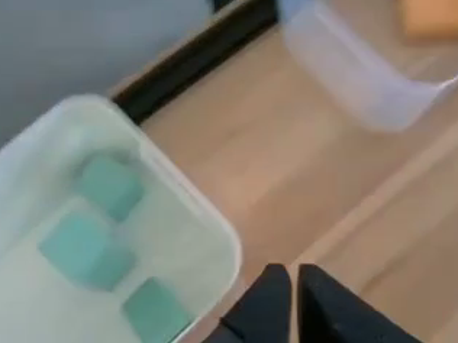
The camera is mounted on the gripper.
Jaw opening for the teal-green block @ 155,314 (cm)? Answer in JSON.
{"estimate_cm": 3.1}
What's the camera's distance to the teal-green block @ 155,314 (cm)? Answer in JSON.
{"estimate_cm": 28.1}
